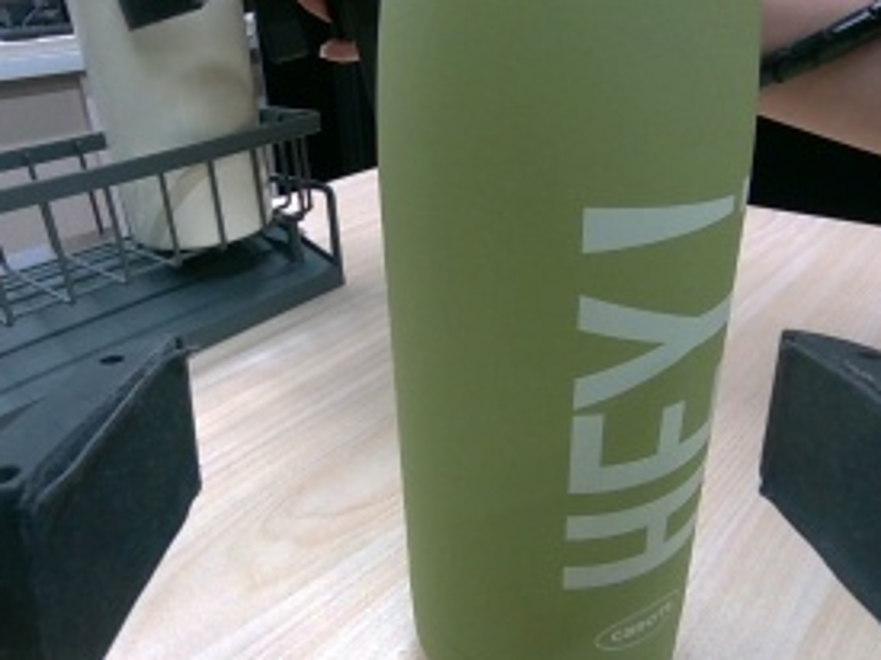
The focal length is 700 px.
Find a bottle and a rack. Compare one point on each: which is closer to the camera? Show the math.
Bottle: pixel (568, 40), depth ≈ 9.6 cm
Rack: pixel (24, 328), depth ≈ 33.0 cm
Compare the depths: 9.6 < 33.0
Answer: bottle
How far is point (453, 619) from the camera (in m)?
0.155
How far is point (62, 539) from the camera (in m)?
0.067
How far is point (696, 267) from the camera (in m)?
0.113
